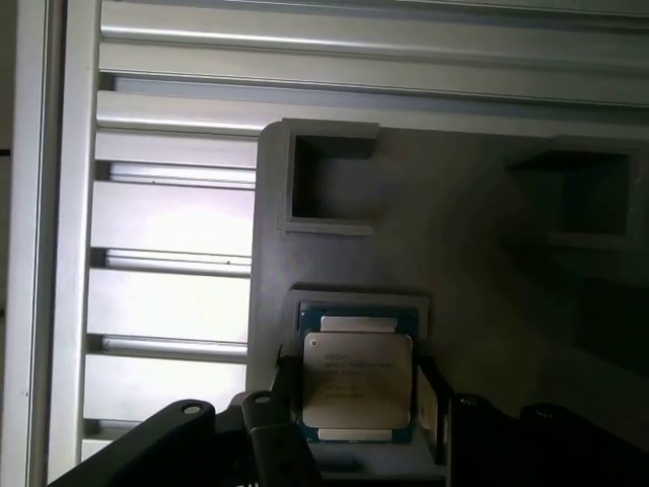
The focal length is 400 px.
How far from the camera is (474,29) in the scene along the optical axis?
177 mm

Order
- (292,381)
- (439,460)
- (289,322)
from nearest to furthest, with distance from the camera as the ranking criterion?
(439,460)
(292,381)
(289,322)

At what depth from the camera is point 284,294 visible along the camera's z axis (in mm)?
172

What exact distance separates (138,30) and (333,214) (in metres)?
0.12

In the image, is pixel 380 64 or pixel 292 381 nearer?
pixel 292 381

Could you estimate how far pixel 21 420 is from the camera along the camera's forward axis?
0.593ft

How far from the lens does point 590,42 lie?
0.18 m

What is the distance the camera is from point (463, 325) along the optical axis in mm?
176

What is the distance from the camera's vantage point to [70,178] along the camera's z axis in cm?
17.9

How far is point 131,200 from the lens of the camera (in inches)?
7.08

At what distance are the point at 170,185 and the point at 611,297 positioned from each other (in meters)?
0.20

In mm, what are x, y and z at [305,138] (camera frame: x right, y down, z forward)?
(-7, -39, 142)

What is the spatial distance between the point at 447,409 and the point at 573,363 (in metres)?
0.10

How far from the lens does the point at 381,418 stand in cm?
15.5

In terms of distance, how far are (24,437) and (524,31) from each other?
291mm

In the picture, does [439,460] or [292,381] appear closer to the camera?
[439,460]

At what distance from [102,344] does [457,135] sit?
186 mm

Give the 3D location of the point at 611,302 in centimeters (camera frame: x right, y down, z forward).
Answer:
(12.7, 2.4, 17.6)

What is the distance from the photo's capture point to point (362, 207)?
17.3 cm

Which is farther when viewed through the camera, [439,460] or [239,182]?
[239,182]

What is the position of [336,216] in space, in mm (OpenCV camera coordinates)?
(5, -14, 173)

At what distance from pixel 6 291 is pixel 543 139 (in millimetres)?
250

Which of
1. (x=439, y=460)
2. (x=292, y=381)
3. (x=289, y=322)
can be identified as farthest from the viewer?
(x=289, y=322)
